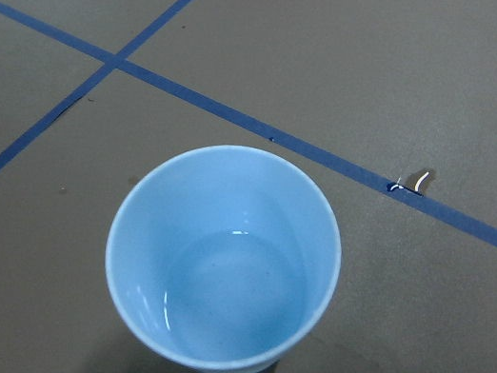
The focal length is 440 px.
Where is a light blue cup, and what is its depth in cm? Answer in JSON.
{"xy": [224, 251], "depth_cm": 21.2}
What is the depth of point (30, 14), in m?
0.366
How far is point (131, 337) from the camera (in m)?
0.208
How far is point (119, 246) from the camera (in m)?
0.154
